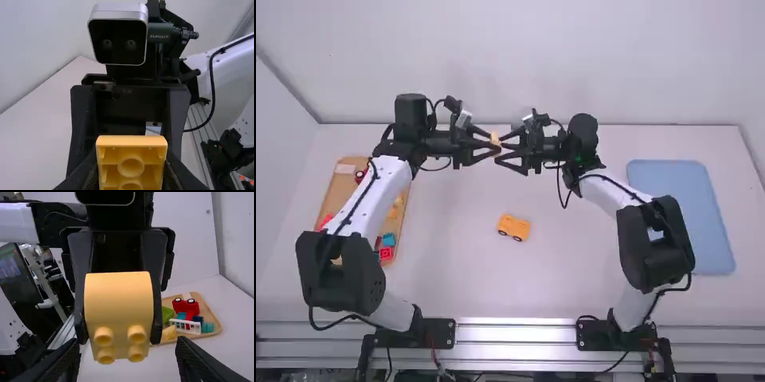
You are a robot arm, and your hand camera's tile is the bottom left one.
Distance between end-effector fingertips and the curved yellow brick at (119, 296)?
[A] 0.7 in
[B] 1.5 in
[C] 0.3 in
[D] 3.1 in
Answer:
B
